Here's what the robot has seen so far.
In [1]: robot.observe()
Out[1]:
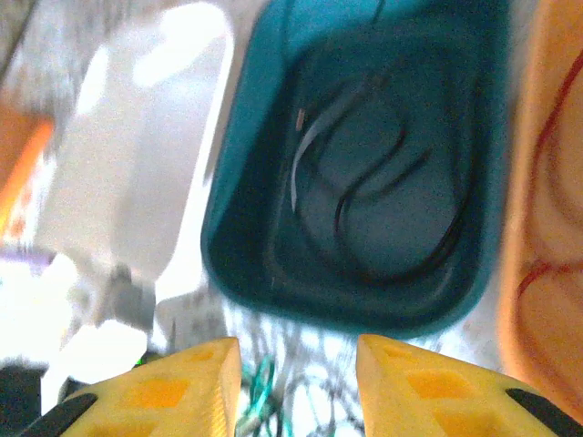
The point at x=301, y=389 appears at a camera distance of 24.0 cm.
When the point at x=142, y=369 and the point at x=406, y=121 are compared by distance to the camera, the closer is the point at x=142, y=369.
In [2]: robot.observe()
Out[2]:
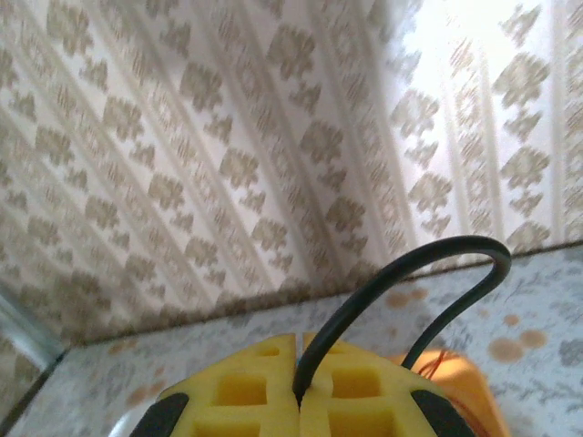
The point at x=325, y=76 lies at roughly 49.5 cm from the camera.
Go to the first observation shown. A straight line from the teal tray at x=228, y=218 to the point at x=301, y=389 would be 12.5 cm long.
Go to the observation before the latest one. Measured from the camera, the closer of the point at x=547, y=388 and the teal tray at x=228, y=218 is the point at x=547, y=388.
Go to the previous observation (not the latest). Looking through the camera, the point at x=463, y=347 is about 20.8 cm away.
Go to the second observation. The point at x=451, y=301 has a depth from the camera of 57.4 cm.
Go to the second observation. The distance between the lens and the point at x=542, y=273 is 55.8 cm.
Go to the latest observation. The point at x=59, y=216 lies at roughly 66.2 cm from the camera.
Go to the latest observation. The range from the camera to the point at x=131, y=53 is 50.1 cm.
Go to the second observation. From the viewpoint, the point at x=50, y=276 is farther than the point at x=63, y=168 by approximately 13.7 cm.
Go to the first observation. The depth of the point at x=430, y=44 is 26.1 cm.
